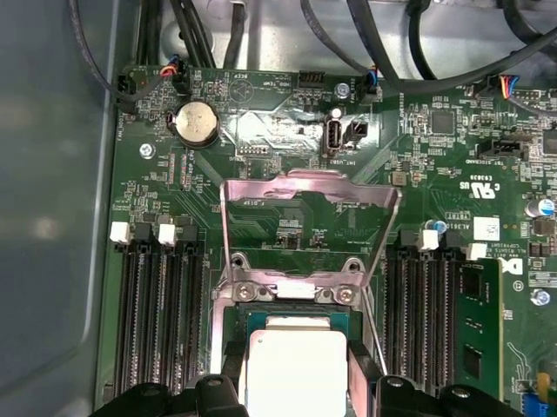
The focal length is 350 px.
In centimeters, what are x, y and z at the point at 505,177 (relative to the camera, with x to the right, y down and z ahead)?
(11.5, -1.7, 17.2)

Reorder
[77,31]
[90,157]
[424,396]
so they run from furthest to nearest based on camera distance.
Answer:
[90,157], [77,31], [424,396]

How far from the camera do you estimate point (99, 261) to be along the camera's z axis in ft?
0.52

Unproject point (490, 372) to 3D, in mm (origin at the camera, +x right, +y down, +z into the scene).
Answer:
(85, 64, 137)

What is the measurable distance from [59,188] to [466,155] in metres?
0.18

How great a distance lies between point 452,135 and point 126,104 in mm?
161

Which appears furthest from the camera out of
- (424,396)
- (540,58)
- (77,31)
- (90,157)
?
(540,58)

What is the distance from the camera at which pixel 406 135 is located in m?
0.17

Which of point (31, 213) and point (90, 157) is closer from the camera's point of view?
point (31, 213)

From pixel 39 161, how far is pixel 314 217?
0.11m

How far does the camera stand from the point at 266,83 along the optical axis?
0.566ft

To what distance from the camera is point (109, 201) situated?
16.5 centimetres

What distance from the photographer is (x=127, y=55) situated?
0.18m

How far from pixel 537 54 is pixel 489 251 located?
4.49 inches

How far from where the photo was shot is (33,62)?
0.11 meters

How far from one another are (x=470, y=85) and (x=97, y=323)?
217mm

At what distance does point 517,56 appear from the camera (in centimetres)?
16.3

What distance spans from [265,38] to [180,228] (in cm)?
11.6

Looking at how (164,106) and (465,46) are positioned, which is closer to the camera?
(164,106)

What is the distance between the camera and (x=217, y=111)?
170mm

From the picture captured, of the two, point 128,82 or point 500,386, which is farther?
point 128,82

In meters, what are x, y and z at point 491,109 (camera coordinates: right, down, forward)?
(0.110, -0.053, 0.175)

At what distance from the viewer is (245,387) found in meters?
0.15
